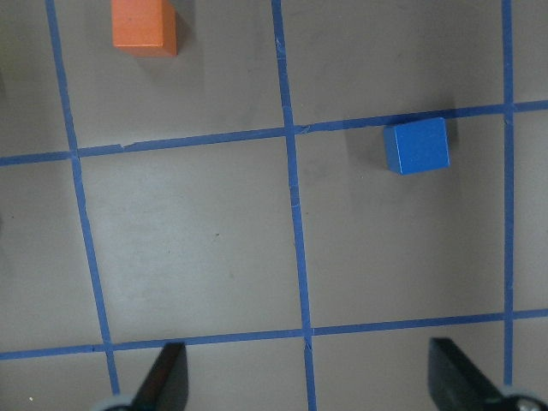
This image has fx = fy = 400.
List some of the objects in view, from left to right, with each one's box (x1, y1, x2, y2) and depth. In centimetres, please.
orange cube: [111, 0, 177, 57], 37.8 cm
blue cube: [384, 117, 450, 175], 38.7 cm

